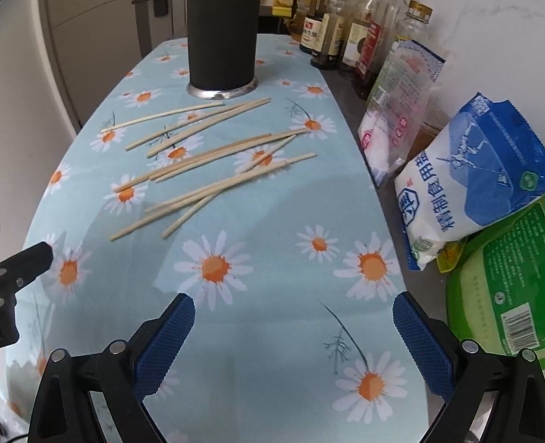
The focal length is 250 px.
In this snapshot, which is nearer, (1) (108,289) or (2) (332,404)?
(2) (332,404)

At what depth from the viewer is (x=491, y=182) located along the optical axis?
132 mm

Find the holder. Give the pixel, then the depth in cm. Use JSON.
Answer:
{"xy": [223, 40], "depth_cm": 26.3}

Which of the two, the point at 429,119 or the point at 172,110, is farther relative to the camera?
the point at 172,110

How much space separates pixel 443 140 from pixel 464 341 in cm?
18.9

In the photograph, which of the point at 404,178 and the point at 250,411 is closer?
the point at 250,411

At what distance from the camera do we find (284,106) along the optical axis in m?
0.331

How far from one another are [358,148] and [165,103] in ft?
0.957

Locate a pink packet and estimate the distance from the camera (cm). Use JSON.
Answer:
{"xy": [402, 104], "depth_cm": 19.6}

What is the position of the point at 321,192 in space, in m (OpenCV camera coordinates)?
(0.048, -0.029, 0.244)

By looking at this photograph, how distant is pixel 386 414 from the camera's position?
132 millimetres

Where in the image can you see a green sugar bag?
(538, 272)

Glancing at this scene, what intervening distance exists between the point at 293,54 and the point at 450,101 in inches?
14.88

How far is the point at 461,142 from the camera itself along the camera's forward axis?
0.529 feet

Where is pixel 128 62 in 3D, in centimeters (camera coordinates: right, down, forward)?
(-79.4, -85.0, 94.8)

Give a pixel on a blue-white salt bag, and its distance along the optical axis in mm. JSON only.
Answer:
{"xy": [470, 176], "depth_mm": 151}

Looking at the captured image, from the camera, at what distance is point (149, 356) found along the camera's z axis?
6.7 centimetres

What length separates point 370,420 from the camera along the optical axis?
0.427ft

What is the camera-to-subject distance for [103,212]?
8.42 inches

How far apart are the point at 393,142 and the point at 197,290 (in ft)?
0.765

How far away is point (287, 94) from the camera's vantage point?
1.151 ft
